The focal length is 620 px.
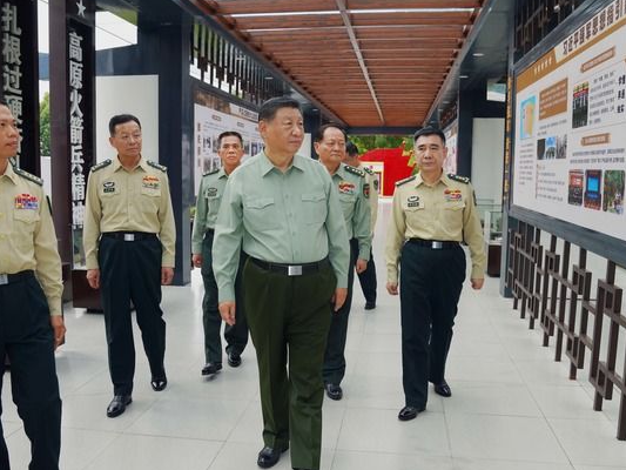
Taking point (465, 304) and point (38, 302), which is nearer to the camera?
point (38, 302)

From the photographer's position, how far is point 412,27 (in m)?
7.09

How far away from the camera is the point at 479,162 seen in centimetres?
1140

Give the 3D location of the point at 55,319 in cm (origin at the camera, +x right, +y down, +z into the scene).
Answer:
(-101, 33, 239)

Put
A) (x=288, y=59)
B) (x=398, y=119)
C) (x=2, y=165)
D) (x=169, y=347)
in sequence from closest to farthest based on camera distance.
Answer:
(x=2, y=165) → (x=169, y=347) → (x=288, y=59) → (x=398, y=119)

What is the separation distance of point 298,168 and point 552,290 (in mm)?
2815

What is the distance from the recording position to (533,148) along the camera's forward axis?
198 inches

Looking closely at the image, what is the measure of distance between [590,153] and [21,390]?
3.16 metres

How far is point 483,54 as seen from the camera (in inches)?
318

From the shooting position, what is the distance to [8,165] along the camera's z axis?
7.71 feet

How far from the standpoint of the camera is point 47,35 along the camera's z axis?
618cm

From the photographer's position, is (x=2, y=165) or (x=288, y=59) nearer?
(x=2, y=165)

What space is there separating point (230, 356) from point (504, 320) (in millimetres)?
2718

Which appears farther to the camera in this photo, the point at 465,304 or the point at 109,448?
the point at 465,304

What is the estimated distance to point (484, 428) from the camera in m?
3.21

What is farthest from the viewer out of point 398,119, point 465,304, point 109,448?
point 398,119

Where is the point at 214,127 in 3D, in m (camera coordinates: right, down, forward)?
(-1.34, -1.46, 8.32)

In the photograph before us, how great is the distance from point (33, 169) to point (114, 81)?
2.09 meters

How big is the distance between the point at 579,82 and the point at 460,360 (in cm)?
201

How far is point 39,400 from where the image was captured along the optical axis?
2284 mm

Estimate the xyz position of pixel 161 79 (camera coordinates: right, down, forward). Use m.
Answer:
(-1.76, -1.81, 7.11)

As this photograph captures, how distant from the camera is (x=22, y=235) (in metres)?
2.28

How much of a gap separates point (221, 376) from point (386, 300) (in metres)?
2.94
